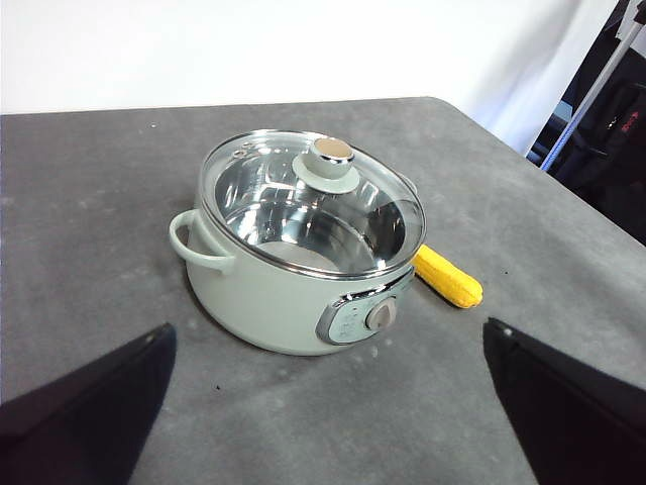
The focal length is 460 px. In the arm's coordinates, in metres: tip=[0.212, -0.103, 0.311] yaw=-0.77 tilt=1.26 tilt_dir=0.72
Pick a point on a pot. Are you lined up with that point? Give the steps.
Pot: at (294, 293)
Spot straight below the gripper: below the picture
Gap right in the picture ≈ 0.014 m
Gap up in the picture ≈ 0.197 m
Picture right, in the arm's axes = (cos(yaw), sin(yaw)) = (cos(-0.77), sin(-0.77)) = (0.718, -0.696)
Picture up, in the arm's axes = (-sin(yaw), cos(yaw)) = (0.696, 0.718)
Move = gap right × picture right + gap up × picture up = 0.014 × (0.718, -0.696) + 0.197 × (0.696, 0.718) = (0.147, 0.132) m
Goal = tip + move = (0.212, -0.103) + (0.147, 0.132) = (0.359, 0.029) m
Length of the move = √(0.147² + 0.132²) = 0.198 m
Lined up (within 0.02 m)? 0.198 ≥ 0.02, so no
